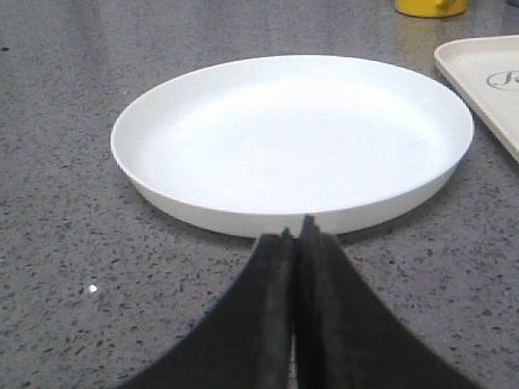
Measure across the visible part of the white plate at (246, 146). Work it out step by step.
Actual size ~ 17.2 cm
Edge pixels: (112, 152), (471, 137)
Size in the image = sqrt((471 - 112)**2 + (152 - 137)**2) = 359 px
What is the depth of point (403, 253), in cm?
23.6
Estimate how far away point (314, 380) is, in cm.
8.6
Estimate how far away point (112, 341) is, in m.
0.20
